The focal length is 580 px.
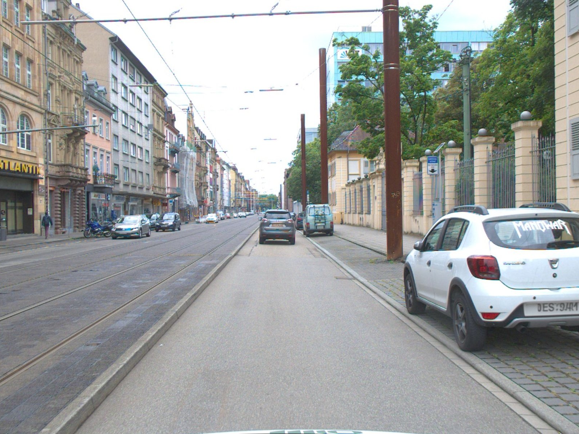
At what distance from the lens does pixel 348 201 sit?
59883mm

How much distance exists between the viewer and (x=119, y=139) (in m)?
61.9

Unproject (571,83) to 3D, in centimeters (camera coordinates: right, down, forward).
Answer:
(659, -297, 1370)

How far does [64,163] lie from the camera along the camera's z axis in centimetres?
4564

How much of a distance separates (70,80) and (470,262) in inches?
1801

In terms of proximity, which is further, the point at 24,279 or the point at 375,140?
the point at 375,140

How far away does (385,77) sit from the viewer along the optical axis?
735 inches

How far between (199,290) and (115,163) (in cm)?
5225

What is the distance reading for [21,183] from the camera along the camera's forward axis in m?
38.4

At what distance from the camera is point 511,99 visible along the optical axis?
36.3 meters

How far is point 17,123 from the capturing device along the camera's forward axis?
37.2 meters

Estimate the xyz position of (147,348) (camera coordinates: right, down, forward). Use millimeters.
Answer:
(-1548, 1375, 6385)

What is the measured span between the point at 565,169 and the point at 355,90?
30978mm

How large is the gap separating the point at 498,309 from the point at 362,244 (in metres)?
20.1

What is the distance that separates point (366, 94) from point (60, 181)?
24444 mm

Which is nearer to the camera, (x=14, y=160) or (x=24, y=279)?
(x=24, y=279)

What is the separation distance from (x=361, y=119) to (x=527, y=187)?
29622 millimetres

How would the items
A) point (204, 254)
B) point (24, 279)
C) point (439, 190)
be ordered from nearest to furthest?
point (24, 279), point (204, 254), point (439, 190)

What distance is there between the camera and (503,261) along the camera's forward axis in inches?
245

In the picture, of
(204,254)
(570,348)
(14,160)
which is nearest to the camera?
(570,348)

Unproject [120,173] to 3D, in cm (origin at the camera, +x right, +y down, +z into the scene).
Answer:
(-1806, -449, 6238)

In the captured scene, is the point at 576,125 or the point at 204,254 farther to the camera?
the point at 204,254

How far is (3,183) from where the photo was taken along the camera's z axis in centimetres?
3582
